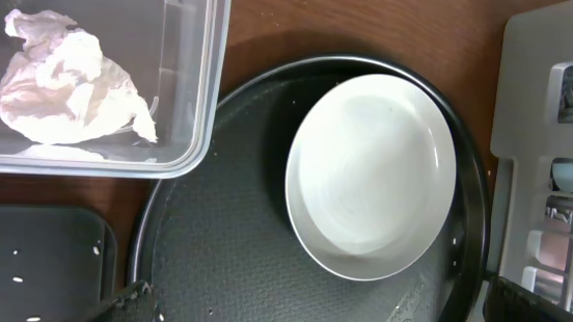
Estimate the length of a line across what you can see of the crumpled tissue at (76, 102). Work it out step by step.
Physical span ≈ 5.9 cm
Opposite edges: (75, 142), (78, 28)
Span in pixels = √((78 − 75)² + (142 − 28)²) = 114 px
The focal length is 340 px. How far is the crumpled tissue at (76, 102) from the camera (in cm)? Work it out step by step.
Depth = focal length × physical span / span in pixels = 340 × 5.9 / 114 = 17.6 cm
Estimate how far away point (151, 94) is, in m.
0.24
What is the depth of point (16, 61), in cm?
17.4
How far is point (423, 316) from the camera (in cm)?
38.3
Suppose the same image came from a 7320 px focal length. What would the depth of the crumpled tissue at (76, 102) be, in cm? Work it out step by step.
Depth = focal length × physical span / span in pixels = 7320 × 5.9 / 114 = 378.8 cm
